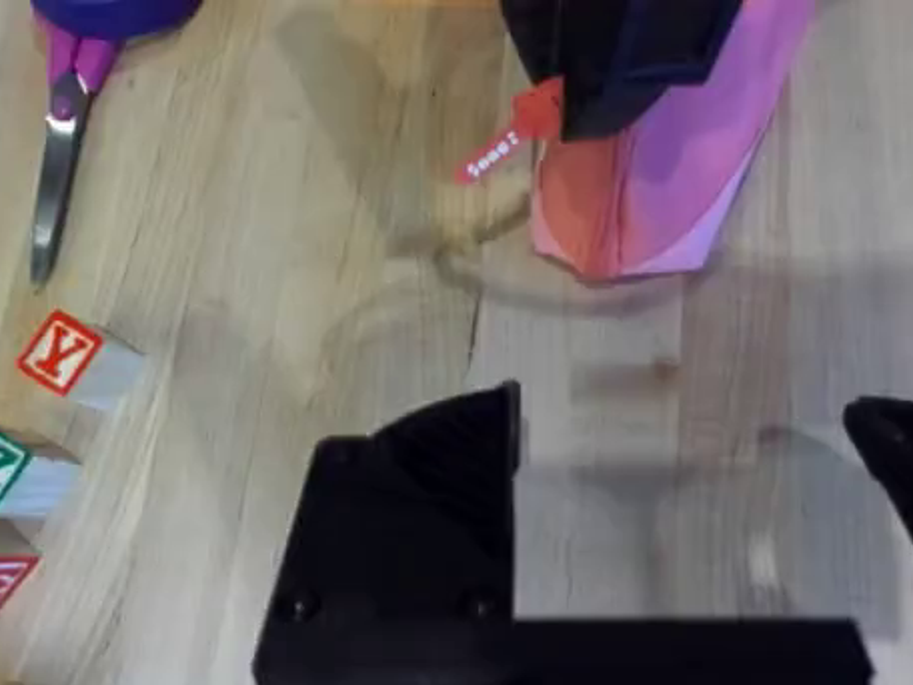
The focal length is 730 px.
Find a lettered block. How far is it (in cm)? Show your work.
Pixel: (79, 361)
Edges: (64, 395), (97, 328)
Apparent size = sqrt((97 - 64)^2 + (395 - 328)^2) = 75 px
Physical size: about 3.0 cm
Depth = focal length * physical size / apparent size = 730 * 3.0 / 75 = 29.2 cm
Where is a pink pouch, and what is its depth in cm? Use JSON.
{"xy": [635, 189], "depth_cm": 26.9}
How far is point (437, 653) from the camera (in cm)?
11.0
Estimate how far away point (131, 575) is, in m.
0.310
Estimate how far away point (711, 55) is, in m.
0.192
